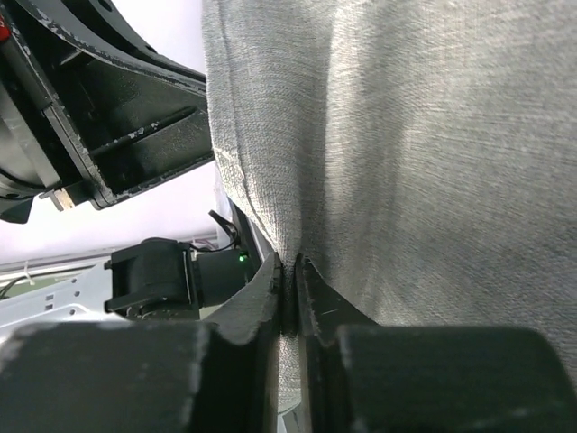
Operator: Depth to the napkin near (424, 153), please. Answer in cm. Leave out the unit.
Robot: 11.7
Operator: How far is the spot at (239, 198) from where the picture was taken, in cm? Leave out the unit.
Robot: 13.0
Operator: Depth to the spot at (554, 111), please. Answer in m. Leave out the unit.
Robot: 0.079
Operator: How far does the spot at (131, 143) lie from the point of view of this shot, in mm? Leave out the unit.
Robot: 166
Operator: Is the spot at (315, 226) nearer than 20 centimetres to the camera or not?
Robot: yes
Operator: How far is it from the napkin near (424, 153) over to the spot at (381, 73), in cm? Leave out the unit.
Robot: 3.5
